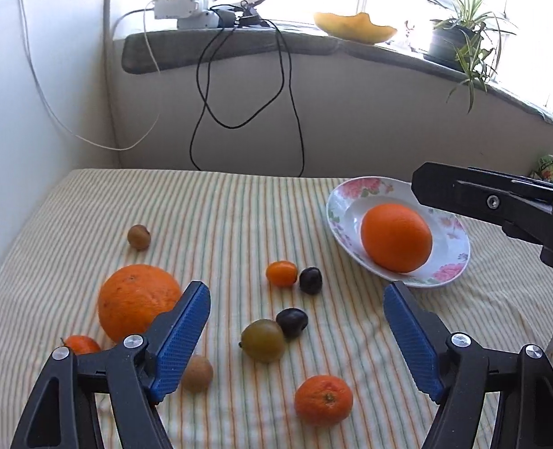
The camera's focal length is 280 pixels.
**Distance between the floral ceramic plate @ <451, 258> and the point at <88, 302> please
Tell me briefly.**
~37.4cm

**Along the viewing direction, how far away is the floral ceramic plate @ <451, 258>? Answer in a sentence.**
It's about 25.9cm away.

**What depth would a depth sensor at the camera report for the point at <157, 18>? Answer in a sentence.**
It's 42.1cm away.

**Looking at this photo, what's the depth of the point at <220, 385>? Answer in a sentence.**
The point at <220, 385> sits about 17.7cm away.

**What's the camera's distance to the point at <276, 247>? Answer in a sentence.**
The depth is 29.0cm.

